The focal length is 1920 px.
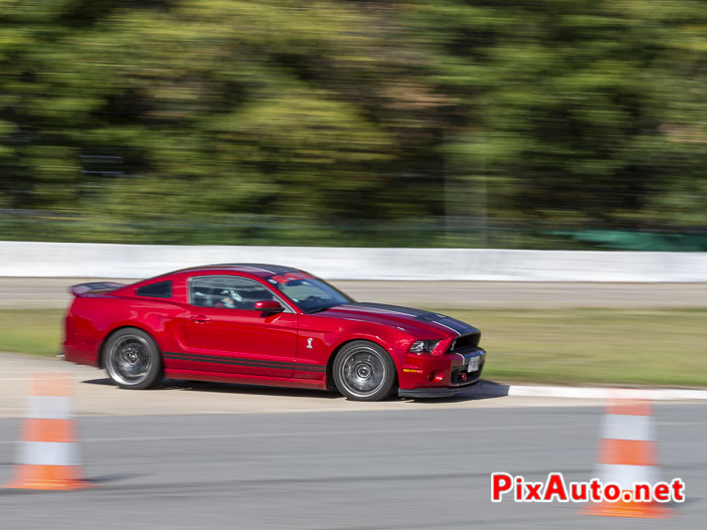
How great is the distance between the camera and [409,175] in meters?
53.2

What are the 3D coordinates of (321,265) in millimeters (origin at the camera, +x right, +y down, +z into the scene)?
(-724, 23, 43777)

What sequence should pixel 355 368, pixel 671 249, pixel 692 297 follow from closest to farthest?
1. pixel 355 368
2. pixel 692 297
3. pixel 671 249

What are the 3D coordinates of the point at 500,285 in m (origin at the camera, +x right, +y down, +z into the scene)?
(3.26, 0.46, 42.71)

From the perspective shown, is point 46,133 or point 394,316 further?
point 46,133

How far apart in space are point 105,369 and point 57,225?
2651 cm

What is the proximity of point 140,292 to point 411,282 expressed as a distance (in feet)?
73.0

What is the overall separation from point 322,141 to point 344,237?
11.6 ft

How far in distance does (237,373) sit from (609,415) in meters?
9.66

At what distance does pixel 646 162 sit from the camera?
2036 inches

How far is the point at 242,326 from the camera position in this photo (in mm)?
20165

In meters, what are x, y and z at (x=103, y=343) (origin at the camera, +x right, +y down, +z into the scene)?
(-2.72, 0.86, 20.95)

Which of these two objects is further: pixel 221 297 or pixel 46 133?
pixel 46 133

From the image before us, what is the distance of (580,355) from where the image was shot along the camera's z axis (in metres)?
26.2

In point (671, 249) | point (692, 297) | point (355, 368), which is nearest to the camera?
point (355, 368)

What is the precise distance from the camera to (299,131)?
4952 cm

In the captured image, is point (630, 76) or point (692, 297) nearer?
point (692, 297)

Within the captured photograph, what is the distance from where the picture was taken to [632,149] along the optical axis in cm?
5174

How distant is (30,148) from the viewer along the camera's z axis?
53.8 meters

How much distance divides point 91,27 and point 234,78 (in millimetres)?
4815

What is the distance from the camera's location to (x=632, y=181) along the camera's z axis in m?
52.5

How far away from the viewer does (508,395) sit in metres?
21.0

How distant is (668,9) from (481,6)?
16.0 feet
